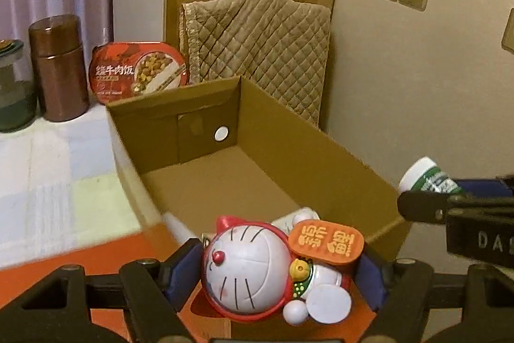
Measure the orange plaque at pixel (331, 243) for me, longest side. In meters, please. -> Probably 0.029 meters.
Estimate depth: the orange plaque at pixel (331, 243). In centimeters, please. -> About 13.0 centimeters from the camera.
